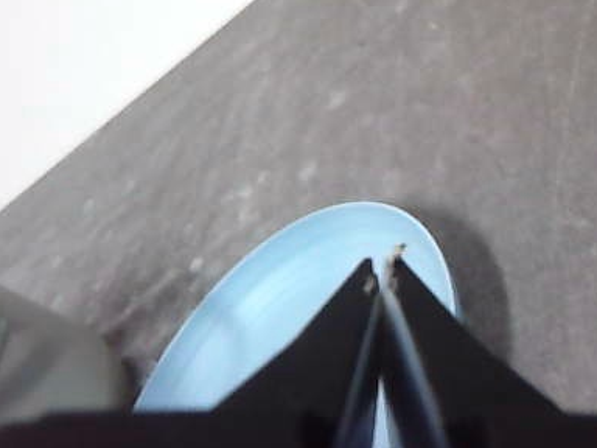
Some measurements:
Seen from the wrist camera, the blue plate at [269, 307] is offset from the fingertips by 5.9 cm to the left.
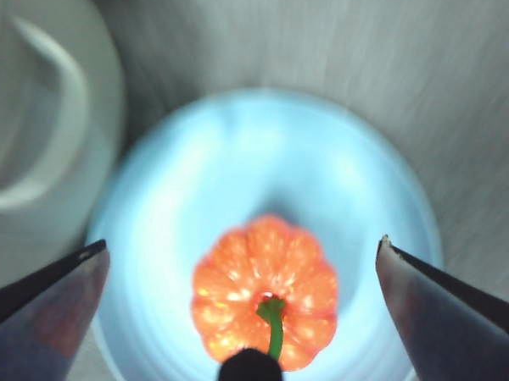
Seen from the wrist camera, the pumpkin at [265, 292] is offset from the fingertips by 1.0 cm to the right.
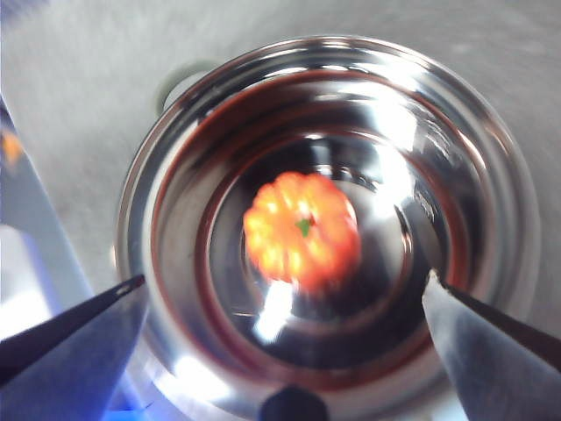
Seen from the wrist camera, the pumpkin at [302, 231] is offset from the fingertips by 1.1 cm to the right.
